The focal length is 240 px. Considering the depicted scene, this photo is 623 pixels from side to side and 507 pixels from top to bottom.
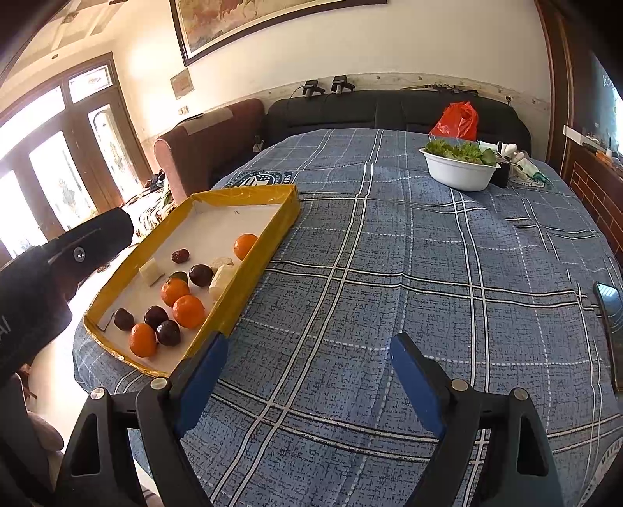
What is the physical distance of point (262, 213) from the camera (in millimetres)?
379

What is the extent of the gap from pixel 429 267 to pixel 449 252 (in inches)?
1.59

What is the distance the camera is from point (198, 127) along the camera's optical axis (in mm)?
1168

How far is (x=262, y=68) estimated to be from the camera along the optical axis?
55.23 inches

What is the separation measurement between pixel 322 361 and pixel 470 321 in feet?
0.460

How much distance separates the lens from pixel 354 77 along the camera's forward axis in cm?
125.9

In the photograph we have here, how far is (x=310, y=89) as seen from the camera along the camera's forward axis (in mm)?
1334

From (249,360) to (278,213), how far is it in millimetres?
180

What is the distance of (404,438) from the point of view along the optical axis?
4.93 inches

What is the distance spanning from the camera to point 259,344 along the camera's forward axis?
0.208 m

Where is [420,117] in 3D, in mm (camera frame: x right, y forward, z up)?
(679, 1107, 912)

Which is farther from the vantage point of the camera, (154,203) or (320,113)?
(154,203)

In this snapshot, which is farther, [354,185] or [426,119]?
[426,119]

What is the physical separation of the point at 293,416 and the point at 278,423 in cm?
1.3

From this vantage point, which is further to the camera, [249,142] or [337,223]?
[249,142]

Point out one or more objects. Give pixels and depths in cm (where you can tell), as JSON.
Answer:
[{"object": "yellow-rimmed tray", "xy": [286, 213], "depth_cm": 31.6}, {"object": "red bag", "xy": [458, 121], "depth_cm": 75.7}, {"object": "dark phone", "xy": [611, 332]}]

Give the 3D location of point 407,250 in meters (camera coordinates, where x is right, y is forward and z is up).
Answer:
(0.115, 0.260, 0.021)

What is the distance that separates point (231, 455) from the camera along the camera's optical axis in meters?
0.132
